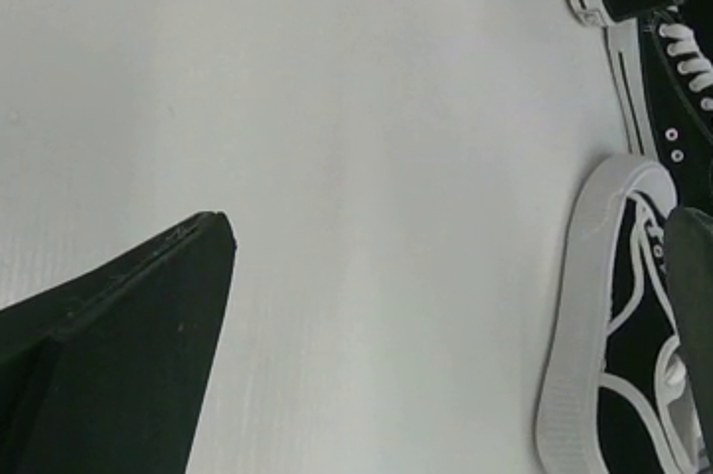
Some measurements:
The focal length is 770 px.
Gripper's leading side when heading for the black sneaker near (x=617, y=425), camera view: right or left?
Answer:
right
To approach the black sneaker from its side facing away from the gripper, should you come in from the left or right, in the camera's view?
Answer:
right
